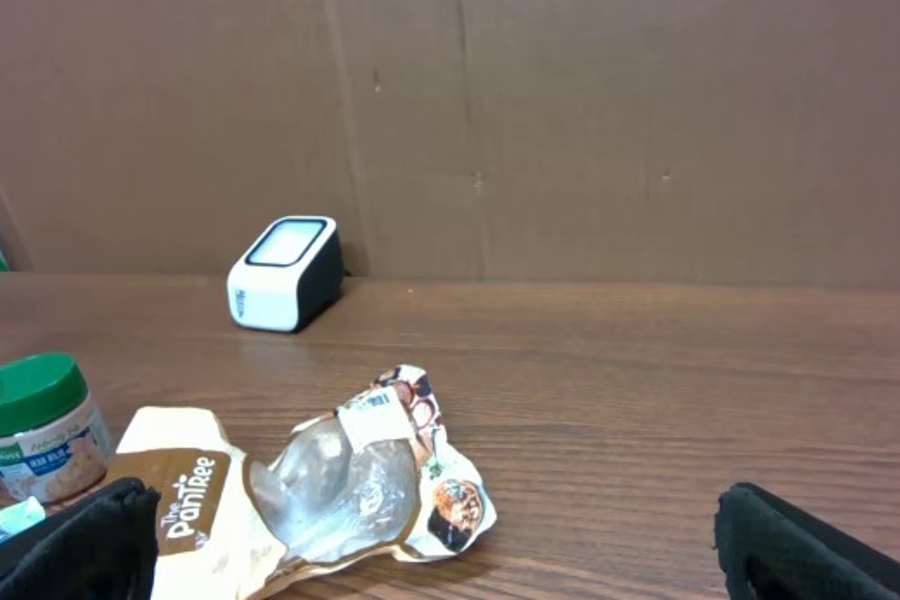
With the origin at the jar and x increasing to the left in the image, is the snack packet seen at 369,490's x coordinate positive or negative?

negative

Would a small leftward step of the gripper, as seen by the wrist camera, shrink its side-to-side gap to the jar?

yes

